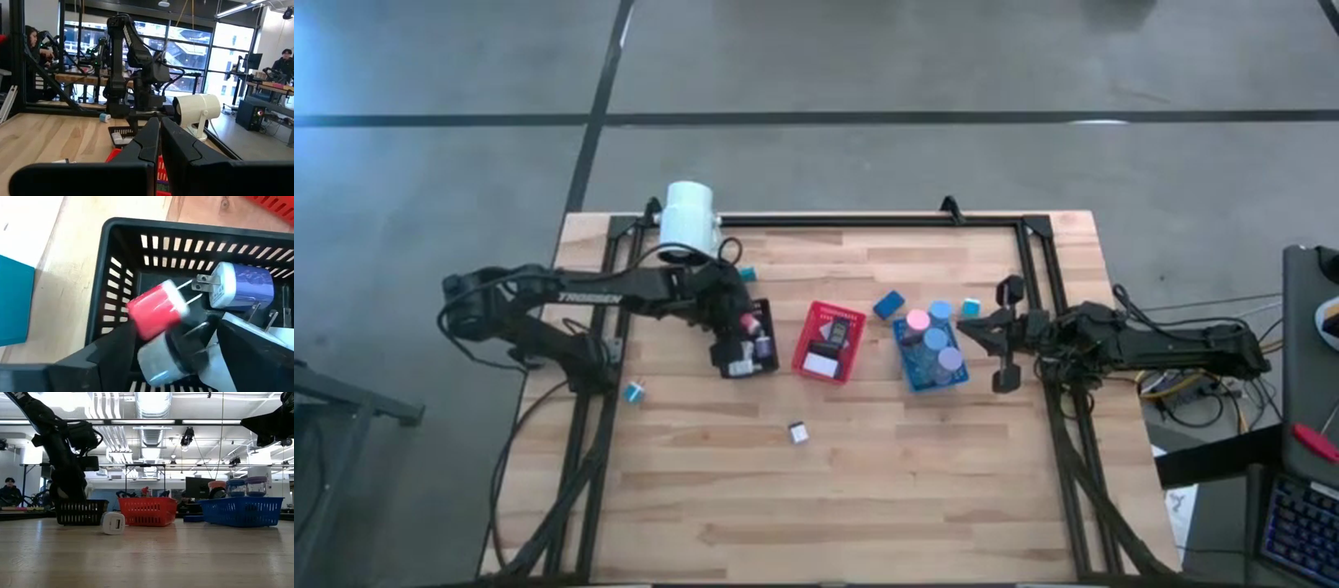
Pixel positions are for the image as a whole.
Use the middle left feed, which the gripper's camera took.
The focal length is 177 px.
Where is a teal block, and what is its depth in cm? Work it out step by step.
Position in the image: (5, 302)
Endpoints: (10, 258), (10, 344)
Size in the image = 344 − 258 = 86 px
Real size ≈ 6.2 cm
Depth = focal length × real size ÷ size in the image = 177 × 6.2 ÷ 86 = 12.8 cm
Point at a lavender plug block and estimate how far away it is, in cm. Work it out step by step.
Position in the image: (242, 287)
Endpoints: (230, 310), (236, 264)
Size in the image = √((236 − 230)² + (310 − 264)²) = 46 px
Real size ≈ 3.3 cm
Depth = focal length × real size ÷ size in the image = 177 × 3.3 ÷ 46 = 12.7 cm
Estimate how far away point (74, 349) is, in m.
0.141
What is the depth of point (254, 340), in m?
0.076
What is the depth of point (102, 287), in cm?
9.5
